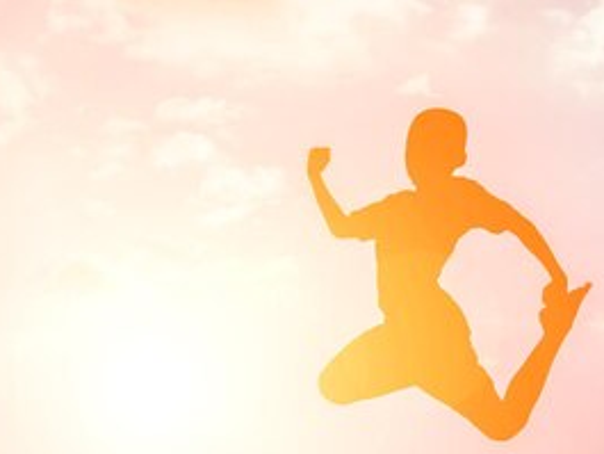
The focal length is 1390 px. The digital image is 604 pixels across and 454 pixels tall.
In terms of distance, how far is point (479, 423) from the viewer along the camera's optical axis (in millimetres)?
9877

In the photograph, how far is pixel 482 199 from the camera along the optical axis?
9.92 m

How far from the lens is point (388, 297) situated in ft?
32.3

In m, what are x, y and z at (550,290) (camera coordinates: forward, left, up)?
(10.11, -1.82, -0.46)

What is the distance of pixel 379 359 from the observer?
382 inches

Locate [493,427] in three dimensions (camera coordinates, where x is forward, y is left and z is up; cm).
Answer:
(985, -137, -144)

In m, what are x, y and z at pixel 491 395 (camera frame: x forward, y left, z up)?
(9.85, -1.35, -1.21)

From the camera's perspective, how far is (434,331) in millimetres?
9751

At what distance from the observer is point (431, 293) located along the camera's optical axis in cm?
987

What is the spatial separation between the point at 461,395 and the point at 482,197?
1.43m

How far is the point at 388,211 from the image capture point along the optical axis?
387 inches

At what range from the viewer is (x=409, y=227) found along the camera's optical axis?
9.81 m

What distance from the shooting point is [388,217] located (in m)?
9.82
